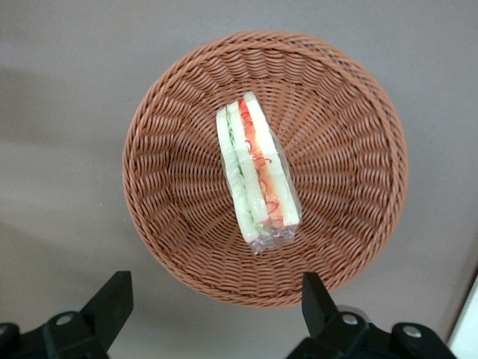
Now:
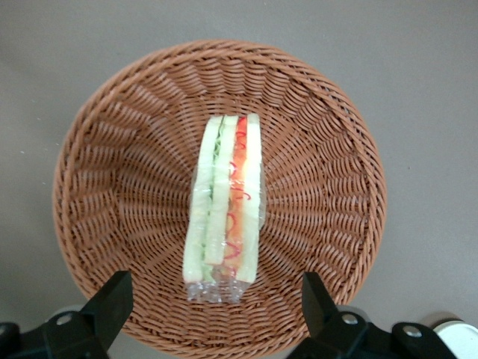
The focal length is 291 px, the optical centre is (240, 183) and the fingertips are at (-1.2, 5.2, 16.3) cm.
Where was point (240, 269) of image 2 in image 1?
[284, 217]
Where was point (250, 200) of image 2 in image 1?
[272, 162]
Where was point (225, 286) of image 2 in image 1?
[276, 233]
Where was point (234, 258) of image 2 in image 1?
[275, 210]
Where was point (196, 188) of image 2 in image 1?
[227, 172]
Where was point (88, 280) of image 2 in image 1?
[171, 262]
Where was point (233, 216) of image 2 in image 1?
[263, 180]
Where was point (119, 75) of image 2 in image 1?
[149, 95]
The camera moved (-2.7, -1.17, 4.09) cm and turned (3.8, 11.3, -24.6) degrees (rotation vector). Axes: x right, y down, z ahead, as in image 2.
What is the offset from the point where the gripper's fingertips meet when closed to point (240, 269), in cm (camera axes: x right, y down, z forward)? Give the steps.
Match in image 1: (284, 217)
Lens distortion: small
Corrected for the turn = (284, 217) rotated by (-3.8, -11.3, 24.6) degrees = (206, 239)
Disparity in x = 206 - 240 = -34 px
Pixels from centre = 206 - 240 = -34 px
Depth = (focal length × move right - pixels from centre × move ahead) / disparity = (291 × (-2.7) - (-34) × 4.09) / (-34) = (-785.7 - (-139.06)) / (-34) = -646.64 / (-34) = 19.0 cm
Right of the camera = (x - centre x) × depth / focal length = (240 - 240) × 19.0 / 291 = 0.0 cm
Down from the camera = (y - centre y) × depth / focal length = (269 - 183) × 19.0 / 291 = 5.6 cm
From the fingertips = (right, down, depth) - fingertips = (0.0, 5.6, 19.0) - (-1.2, 5.2, 16.3) = (1.2, 0.4, 2.7) cm
Would closing now pinch that exact spot? no
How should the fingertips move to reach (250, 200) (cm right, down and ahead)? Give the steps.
Match in image 1: (272, 162)
Lens distortion: small
Corrected for the turn = (272, 162) rotated by (-3.8, -11.3, 24.6) degrees = (218, 184)
Disparity in x = 218 - 250 = -32 px
Pixels from centre = 218 - 240 = -22 px
Depth = (focal length × move right - pixels from centre × move ahead) / disparity = (291 × (-2.7) - (-22) × 4.09) / (-32) = (-785.7 - (-89.98)) / (-32) = -695.72 / (-32) = 21.7 cm
Right of the camera = (x - centre x) × depth / focal length = (250 - 240) × 21.7 / 291 = 0.7 cm
Down from the camera = (y - centre y) × depth / focal length = (200 - 183) × 21.7 / 291 = 1.3 cm
From the fingertips = (right, down, depth) - fingertips = (0.7, 1.3, 21.7) - (-1.2, 5.2, 16.3) = (1.9, -3.9, 5.4) cm
Would closing now pinch that exact spot? no
